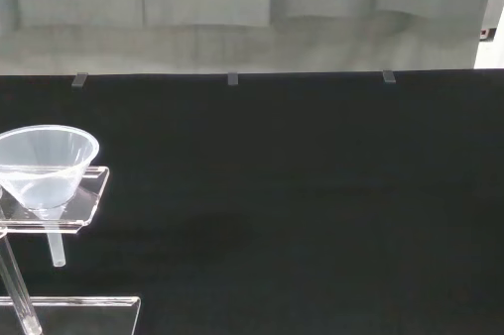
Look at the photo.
Do you know how wide the funnel located at (39, 162) is (centimeters)?
Just about 7.7 centimetres.
How far does the funnel located at (39, 162) lie from the point of view of this shot (centimeters)?
49.8 centimetres.
